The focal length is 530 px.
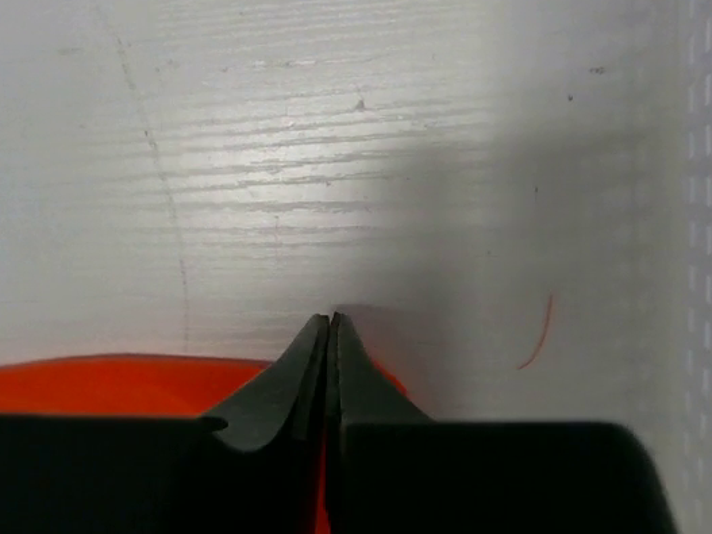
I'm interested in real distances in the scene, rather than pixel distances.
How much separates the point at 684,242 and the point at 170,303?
0.15 metres

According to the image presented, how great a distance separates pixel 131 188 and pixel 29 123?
36 millimetres

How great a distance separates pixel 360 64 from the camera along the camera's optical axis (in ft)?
0.47

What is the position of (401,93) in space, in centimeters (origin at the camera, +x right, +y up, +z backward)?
(1.3, 4.7, -14.4)

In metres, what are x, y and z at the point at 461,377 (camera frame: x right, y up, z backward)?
(0.031, -0.033, -0.156)

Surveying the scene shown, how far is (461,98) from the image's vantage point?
14.3 cm

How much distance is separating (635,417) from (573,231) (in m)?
0.06

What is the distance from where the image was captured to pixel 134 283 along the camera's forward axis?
159mm

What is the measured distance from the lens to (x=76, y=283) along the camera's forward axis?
0.16m

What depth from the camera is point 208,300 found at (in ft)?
0.52

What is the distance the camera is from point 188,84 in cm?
14.8

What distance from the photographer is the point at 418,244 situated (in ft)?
0.49

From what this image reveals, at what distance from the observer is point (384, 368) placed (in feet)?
0.52

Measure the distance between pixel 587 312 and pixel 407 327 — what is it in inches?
2.01

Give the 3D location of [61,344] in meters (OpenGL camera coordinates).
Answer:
(-0.092, -0.024, -0.164)

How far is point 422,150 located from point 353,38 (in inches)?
1.39

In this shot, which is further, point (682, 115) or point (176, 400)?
point (176, 400)

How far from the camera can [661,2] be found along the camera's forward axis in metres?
0.14

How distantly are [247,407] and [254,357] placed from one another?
0.08 meters
